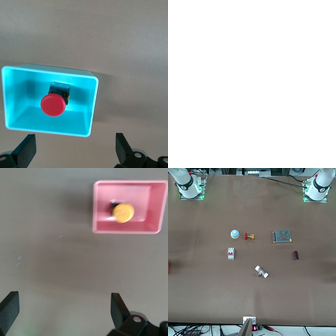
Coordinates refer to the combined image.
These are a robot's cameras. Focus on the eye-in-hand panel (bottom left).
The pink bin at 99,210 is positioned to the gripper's right.
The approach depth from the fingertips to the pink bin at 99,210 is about 24.9 cm.
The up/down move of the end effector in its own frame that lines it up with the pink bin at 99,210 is 10.5 cm up.
